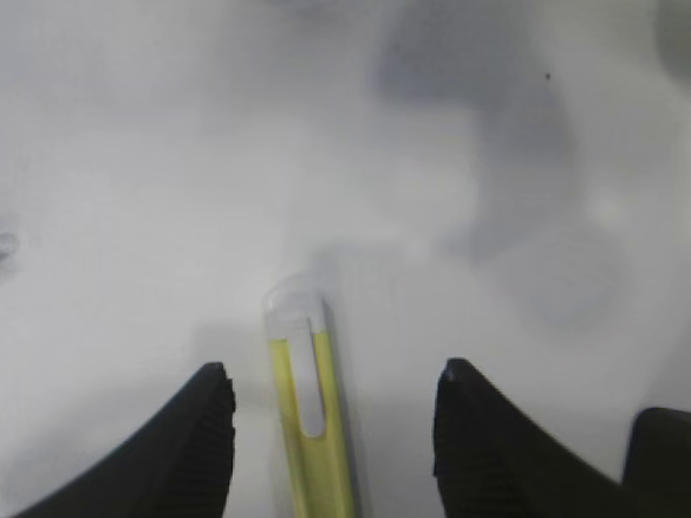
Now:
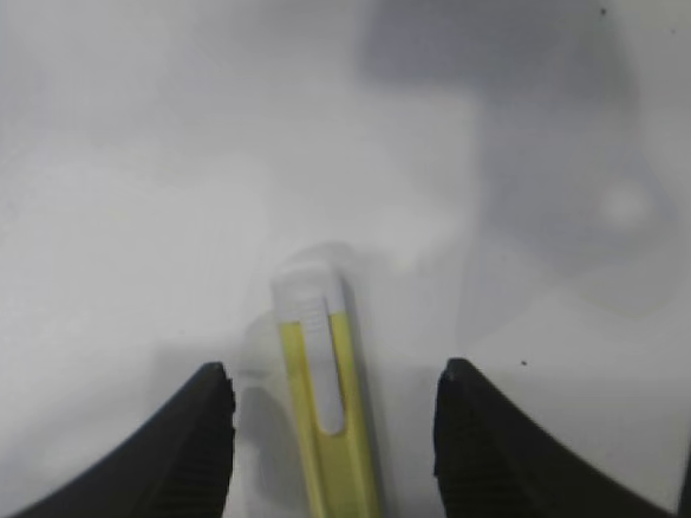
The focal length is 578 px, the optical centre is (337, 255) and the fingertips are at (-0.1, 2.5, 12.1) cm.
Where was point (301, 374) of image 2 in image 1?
[287, 385]
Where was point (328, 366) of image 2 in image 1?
[311, 377]
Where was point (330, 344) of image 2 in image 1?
[312, 360]
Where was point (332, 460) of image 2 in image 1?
[313, 462]
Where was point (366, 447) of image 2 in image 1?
[343, 451]
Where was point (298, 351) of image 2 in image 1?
[284, 365]
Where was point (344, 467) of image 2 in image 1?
[324, 469]
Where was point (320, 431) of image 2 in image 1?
[303, 434]
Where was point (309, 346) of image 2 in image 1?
[295, 360]
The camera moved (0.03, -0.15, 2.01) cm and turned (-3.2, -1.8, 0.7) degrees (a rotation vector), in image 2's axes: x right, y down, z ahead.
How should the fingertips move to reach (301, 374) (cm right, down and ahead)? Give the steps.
Match in image 1: (287, 385)
Lens distortion: small
Corrected for the turn = (287, 385) rotated by (3.2, 1.8, -0.7) degrees = (307, 352)
Disparity in y = 352 - 374 = -22 px
Pixels from centre = 352 - 255 = 97 px
Depth = (focal length * move down - pixels from centre * move ahead) / disparity = (578 * (-0.15) - 97 * 2.01) / (-22) = (-86.7 - 194.97) / (-22) = -281.67 / (-22) = 12.8 cm
Right of the camera = (x - centre x) * depth / focal length = (301 - 337) * 12.8 / 578 = -0.8 cm
Down from the camera = (y - centre y) * depth / focal length = (374 - 255) * 12.8 / 578 = 2.6 cm
From the fingertips = (right, down, depth) - fingertips = (-0.8, 2.6, 12.8) - (-0.1, 2.5, 12.1) = (-0.7, 0.1, 0.7) cm
Is that point where the fingertips would close? maybe
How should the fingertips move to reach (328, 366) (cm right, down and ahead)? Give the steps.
Match in image 1: (311, 377)
Lens distortion: small
Corrected for the turn = (311, 377) rotated by (3.2, 1.8, -0.7) degrees = (331, 344)
Disparity in y = 344 - 366 = -22 px
Pixels from centre = 344 - 255 = 89 px
Depth = (focal length * move down - pixels from centre * move ahead) / disparity = (578 * (-0.15) - 89 * 2.01) / (-22) = (-86.7 - 178.89) / (-22) = -265.59 / (-22) = 12.1 cm
Right of the camera = (x - centre x) * depth / focal length = (328 - 337) * 12.1 / 578 = -0.2 cm
Down from the camera = (y - centre y) * depth / focal length = (366 - 255) * 12.1 / 578 = 2.3 cm
From the fingertips = (right, down, depth) - fingertips = (-0.2, 2.3, 12.1) - (-0.1, 2.5, 12.1) = (-0.1, -0.2, 0.0) cm
Is that point where the fingertips would close? yes
